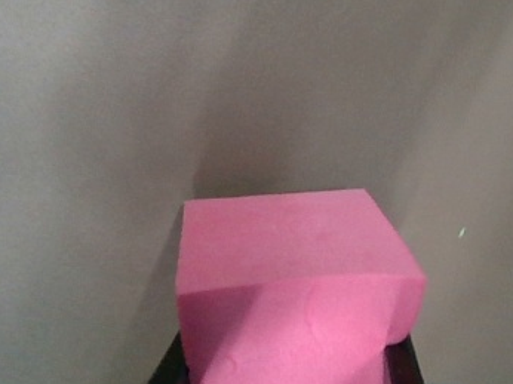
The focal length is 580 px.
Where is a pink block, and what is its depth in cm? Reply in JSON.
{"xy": [300, 282], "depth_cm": 12.6}
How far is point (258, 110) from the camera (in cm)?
19.0
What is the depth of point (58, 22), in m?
0.156
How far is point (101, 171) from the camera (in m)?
0.174
